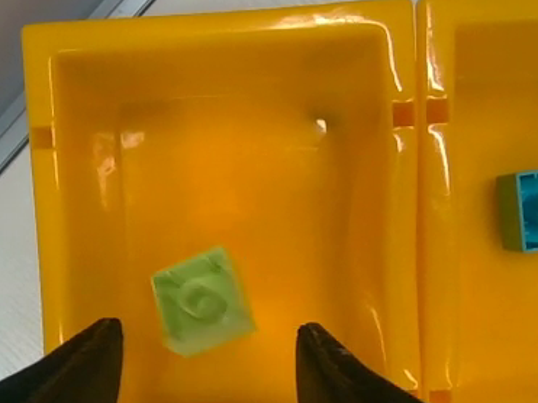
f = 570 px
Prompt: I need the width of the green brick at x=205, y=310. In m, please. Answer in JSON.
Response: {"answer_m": 0.035}

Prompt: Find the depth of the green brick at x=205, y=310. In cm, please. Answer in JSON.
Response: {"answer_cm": 22.8}

